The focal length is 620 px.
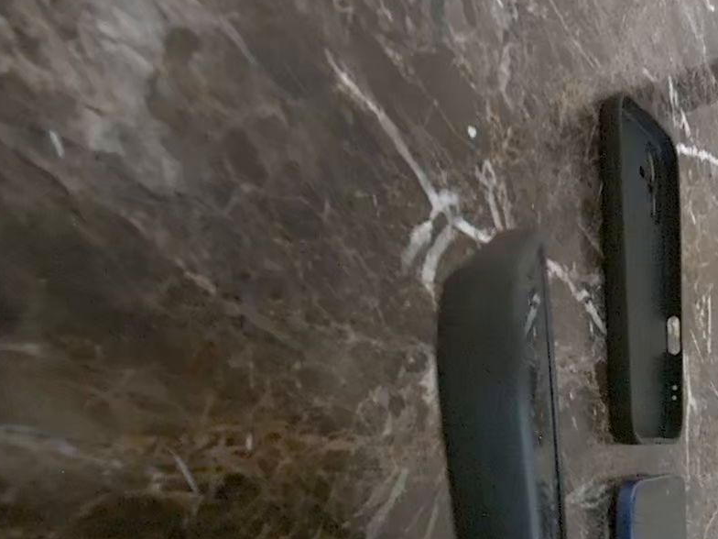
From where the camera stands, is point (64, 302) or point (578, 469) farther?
point (578, 469)

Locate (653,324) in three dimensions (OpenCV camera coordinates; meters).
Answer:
(0.148, 0.025, 0.286)

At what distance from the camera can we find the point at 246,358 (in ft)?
0.416

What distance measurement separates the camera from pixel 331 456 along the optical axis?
136 mm

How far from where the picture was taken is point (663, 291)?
0.989 feet

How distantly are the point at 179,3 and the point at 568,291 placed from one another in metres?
0.156

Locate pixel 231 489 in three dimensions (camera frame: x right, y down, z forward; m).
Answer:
(-0.023, 0.039, 0.119)

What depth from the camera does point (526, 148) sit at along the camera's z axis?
0.720ft

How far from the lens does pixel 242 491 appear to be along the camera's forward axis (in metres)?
0.121

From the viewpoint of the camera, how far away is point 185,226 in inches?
4.88

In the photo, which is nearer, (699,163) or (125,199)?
(125,199)

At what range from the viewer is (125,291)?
11.4cm

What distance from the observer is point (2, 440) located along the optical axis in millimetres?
98

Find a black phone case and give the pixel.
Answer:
(492, 496)

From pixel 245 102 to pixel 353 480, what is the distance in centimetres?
7.8

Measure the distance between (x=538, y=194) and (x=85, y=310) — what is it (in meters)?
0.159

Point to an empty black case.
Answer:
(643, 276)

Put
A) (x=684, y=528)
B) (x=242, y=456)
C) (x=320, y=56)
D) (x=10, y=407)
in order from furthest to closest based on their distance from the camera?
1. (x=684, y=528)
2. (x=320, y=56)
3. (x=242, y=456)
4. (x=10, y=407)

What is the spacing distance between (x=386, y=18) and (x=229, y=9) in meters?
0.048
